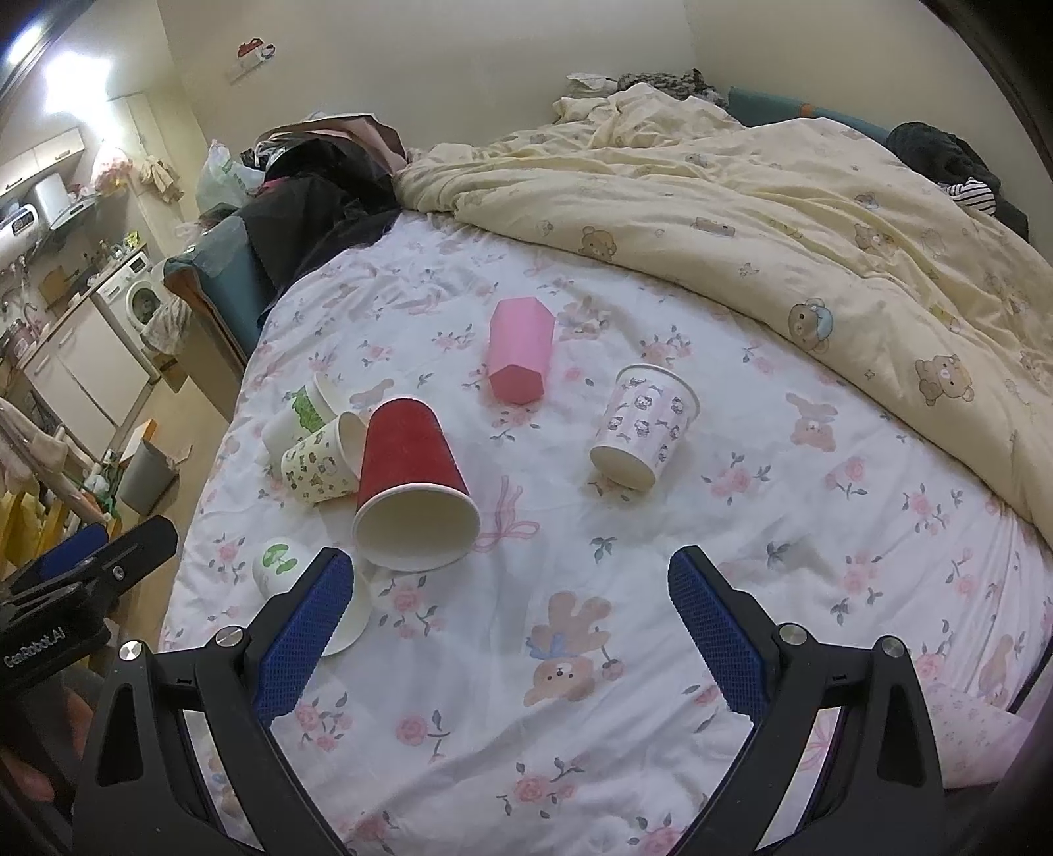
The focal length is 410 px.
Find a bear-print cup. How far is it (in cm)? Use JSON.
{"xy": [652, 408], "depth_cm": 26.8}
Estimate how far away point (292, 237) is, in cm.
69.0
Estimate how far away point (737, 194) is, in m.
0.457
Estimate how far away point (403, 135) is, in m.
1.198
